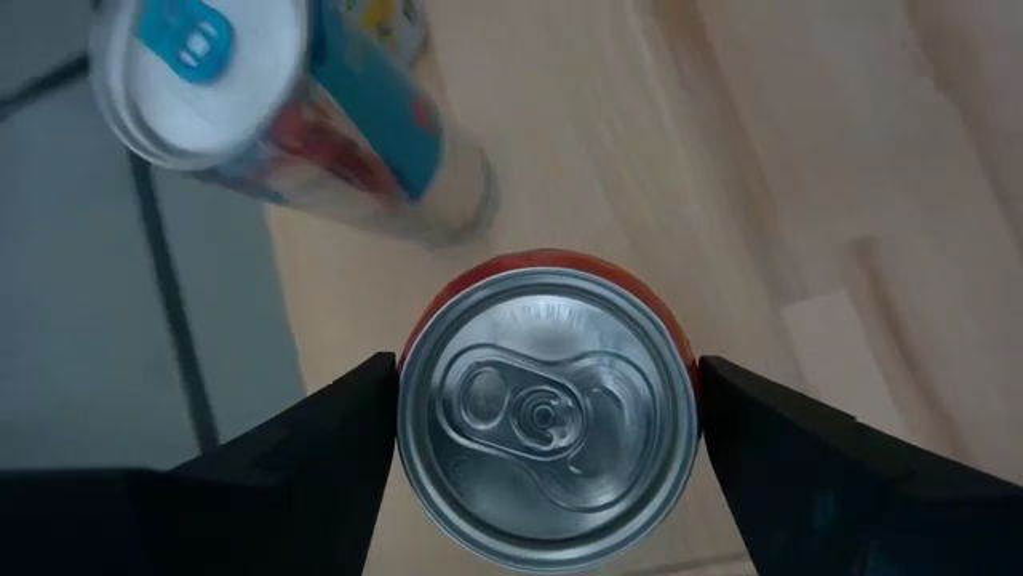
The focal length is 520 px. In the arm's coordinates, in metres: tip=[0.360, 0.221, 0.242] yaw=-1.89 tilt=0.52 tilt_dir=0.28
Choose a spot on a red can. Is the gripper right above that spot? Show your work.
Red can: pixel (549, 420)
Going straight down, the gripper lands at: (563, 383)
Gap right in the image ≈ 0.000 m
Gap up in the image ≈ -0.005 m
Image right, in the arm's axes = (cos(yaw), sin(yaw)) = (cos(-1.89), sin(-1.89)) = (-0.314, -0.949)
Image up, in the arm's axes = (-sin(yaw), cos(yaw)) = (0.949, -0.314)
Move = gap right × image right + gap up × image up = 0.000 × (-0.314, -0.949) + (-0.005) × (0.949, -0.314) = (-0.005, 0.002) m
New position = tip + move = (0.360, 0.221) + (-0.005, 0.002) = (0.355, 0.223) m
Length of the move = √((-0.005)² + 0.002²) = 0.005 m
Lined up (within 0.02 m)? 0.005 < 0.02, so yes
